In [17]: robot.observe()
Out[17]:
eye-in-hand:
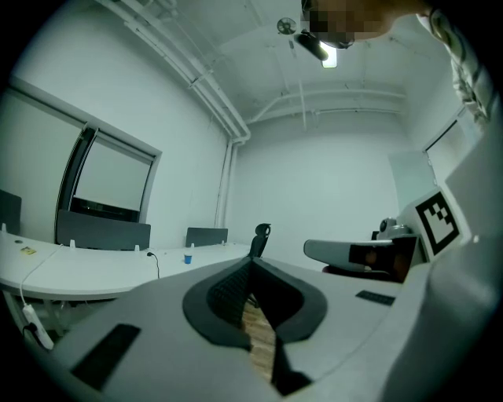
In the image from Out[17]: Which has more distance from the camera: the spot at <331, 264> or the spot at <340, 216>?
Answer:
spot at <340, 216>
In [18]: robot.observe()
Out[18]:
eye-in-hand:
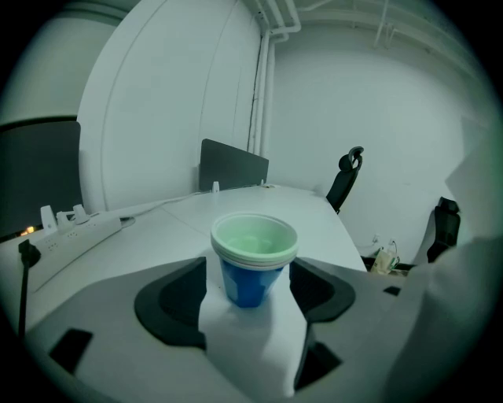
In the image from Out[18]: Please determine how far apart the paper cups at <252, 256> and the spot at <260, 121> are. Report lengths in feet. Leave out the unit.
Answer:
3.9
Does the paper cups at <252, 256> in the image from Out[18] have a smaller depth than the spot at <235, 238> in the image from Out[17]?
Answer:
yes
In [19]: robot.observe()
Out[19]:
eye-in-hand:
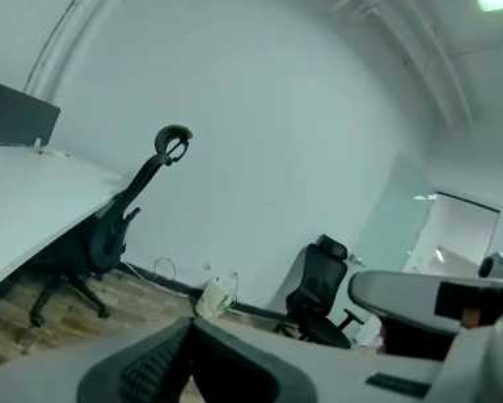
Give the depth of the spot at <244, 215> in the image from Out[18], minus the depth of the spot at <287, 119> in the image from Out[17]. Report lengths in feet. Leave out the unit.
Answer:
-7.1
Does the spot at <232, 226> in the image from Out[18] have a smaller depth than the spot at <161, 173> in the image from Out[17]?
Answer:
yes
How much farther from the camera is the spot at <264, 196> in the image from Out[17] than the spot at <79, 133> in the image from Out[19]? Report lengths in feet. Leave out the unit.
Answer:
3.7
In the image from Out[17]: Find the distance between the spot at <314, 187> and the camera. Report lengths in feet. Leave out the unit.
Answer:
5.8
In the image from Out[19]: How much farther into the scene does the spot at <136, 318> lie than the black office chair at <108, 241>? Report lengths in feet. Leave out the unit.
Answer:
0.8
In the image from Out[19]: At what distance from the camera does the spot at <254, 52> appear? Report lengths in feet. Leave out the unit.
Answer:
4.4
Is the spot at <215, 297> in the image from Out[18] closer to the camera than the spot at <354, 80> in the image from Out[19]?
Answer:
yes
